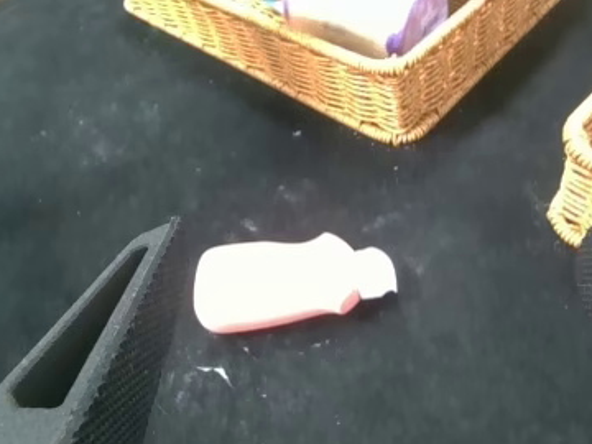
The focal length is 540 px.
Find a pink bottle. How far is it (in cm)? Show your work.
Position in the image: (270, 285)
Opposite edges: (194, 292), (394, 270)
Apparent size = sqrt((394 - 194)^2 + (292 - 270)^2) = 201 px
Physical size: about 11.8 cm
Depth = focal length * physical size / apparent size = 540 * 11.8 / 201 = 31.7 cm
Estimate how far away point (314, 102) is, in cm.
41.3
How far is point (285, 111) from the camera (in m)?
0.42
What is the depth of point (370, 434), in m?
0.28
